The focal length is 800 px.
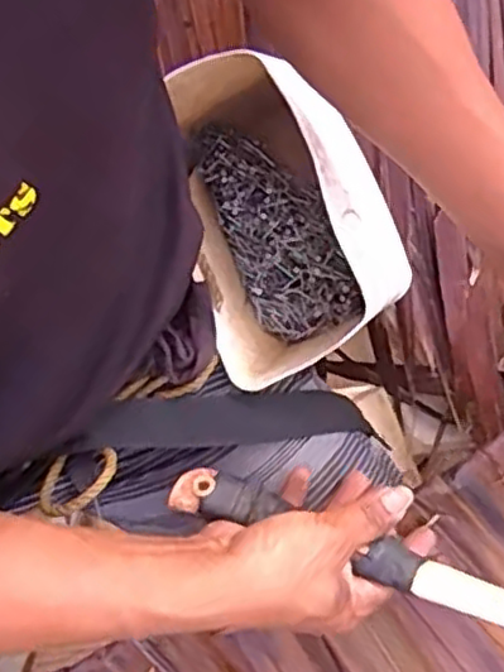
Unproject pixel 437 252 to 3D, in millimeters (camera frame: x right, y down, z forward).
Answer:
(147, -66, 620)

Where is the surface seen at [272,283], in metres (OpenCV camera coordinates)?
(0.015, -0.038, 0.572)

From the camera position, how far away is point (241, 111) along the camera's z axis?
572 millimetres

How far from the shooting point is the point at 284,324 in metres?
0.571

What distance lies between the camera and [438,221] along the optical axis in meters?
0.611

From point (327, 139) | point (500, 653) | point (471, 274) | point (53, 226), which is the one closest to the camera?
point (53, 226)

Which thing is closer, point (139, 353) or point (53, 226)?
point (53, 226)

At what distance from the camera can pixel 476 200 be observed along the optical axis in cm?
41.6

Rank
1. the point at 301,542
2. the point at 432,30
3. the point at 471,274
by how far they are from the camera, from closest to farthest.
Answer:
the point at 432,30 → the point at 301,542 → the point at 471,274

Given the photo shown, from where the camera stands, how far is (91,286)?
338 mm

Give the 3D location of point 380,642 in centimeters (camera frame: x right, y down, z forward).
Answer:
(8.2, 19.2, 52.0)

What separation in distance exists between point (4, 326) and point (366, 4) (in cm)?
22.1

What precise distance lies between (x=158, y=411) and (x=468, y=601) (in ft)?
0.673

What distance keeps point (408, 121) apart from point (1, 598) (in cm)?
29.9

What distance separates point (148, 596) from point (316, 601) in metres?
0.086

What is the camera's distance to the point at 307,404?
1.775 feet

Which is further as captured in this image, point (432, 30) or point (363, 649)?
point (363, 649)

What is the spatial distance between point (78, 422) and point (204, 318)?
0.318 ft

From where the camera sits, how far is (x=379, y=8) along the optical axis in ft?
1.199

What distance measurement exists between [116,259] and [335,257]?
25.7 cm

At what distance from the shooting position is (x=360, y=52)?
1.247 ft

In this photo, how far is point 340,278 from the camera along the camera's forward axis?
56.1cm

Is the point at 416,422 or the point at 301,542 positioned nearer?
the point at 301,542
